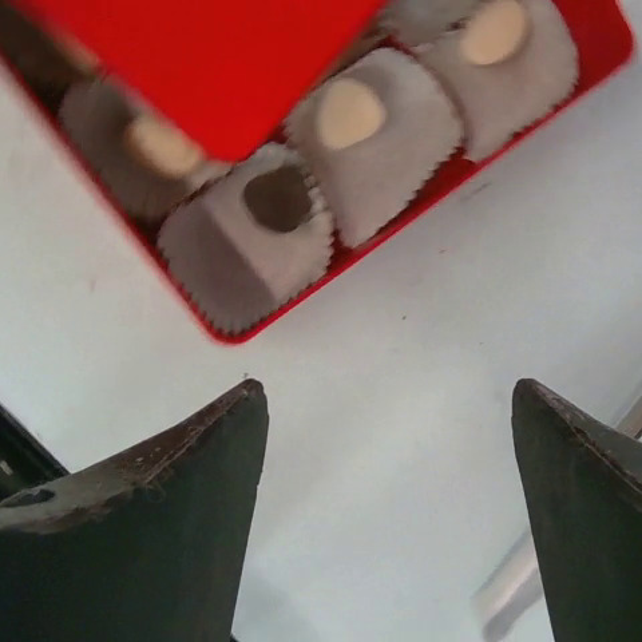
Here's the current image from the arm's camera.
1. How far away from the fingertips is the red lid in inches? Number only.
5.7
